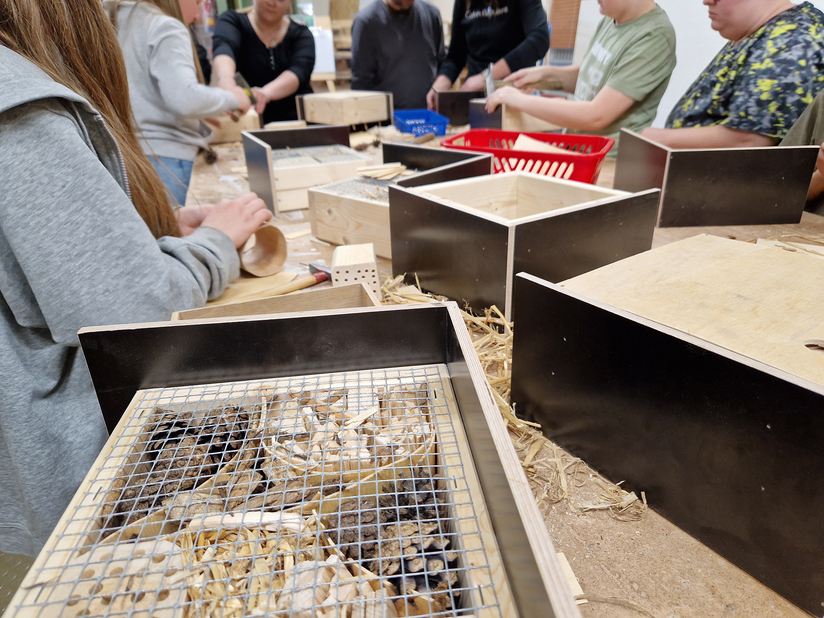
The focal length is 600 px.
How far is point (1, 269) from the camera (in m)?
0.665
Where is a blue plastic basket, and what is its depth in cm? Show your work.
Position in the image: (420, 122)
Endpoints: (392, 117), (447, 123)
Span in the image = √((447 - 392)² + (123 - 117)²) = 55 px
True span ≈ 18.2 cm
Depth = focal length × true span / span in the image = 600 × 18.2 / 55 = 198.5 cm
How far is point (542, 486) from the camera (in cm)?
62.9
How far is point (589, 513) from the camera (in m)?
0.605
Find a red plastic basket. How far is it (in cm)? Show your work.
Position in the image: (538, 162)
Endpoints: (441, 142), (602, 160)
Span in the image = √((602 - 441)² + (160 - 142)²) = 162 px
True span ≈ 33.8 cm
Depth = focal length × true span / span in the image = 600 × 33.8 / 162 = 125.2 cm
